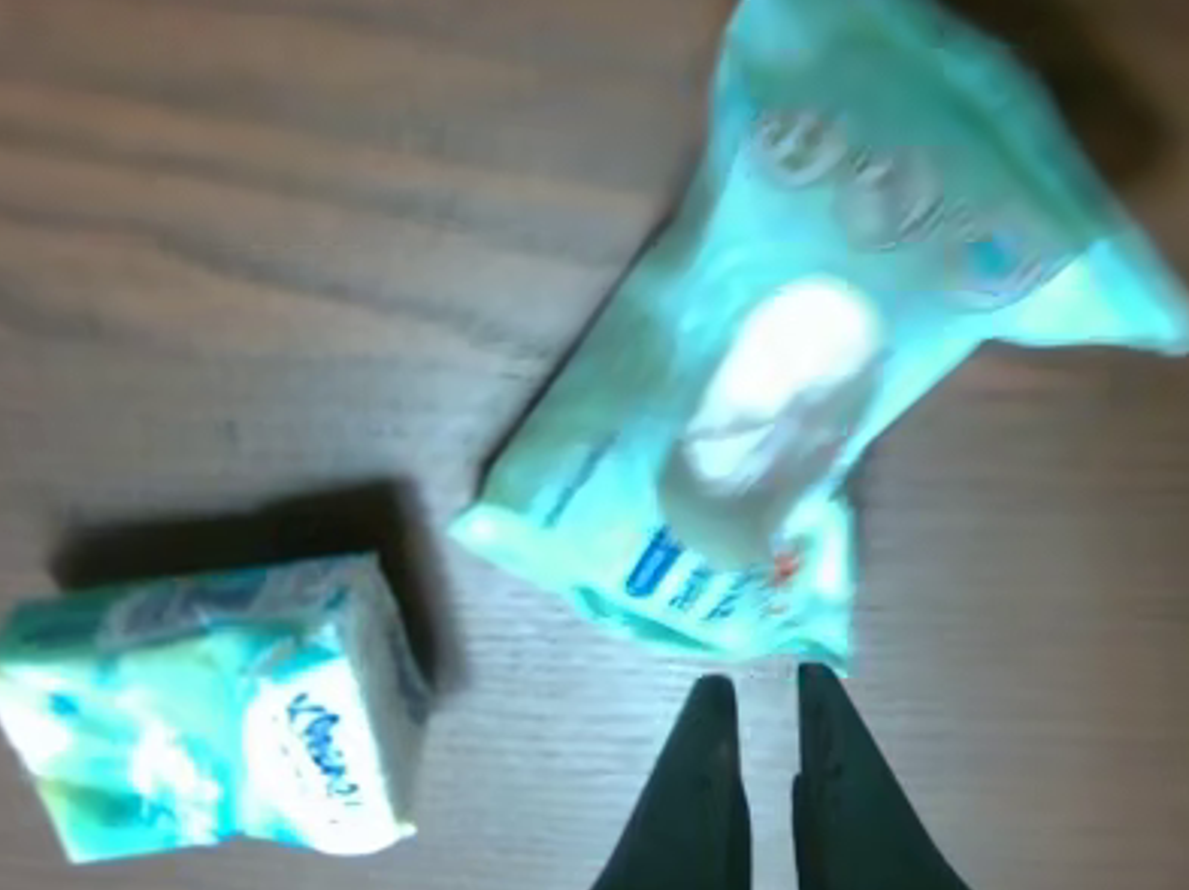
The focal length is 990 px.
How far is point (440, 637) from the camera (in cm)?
20.4
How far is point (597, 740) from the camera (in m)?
0.21
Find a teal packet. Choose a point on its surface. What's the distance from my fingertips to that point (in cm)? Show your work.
Where the fingertips would meet: at (739, 755), depth ≈ 9.5 cm
Teal packet: at (210, 700), depth ≈ 17.1 cm
Ahead = object depth - fingertip depth = 17.1 - 9.5 = 7.6 cm
Right of the fingertips ≈ -9.3 cm
Down from the fingertips ≈ 1.9 cm
Distance = sqrt(ahead^2 + right^2 + down^2) = sqrt(7.6^2 + (-9.3)^2 + 1.9^2) = 12.2 cm
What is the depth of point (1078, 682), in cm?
20.7
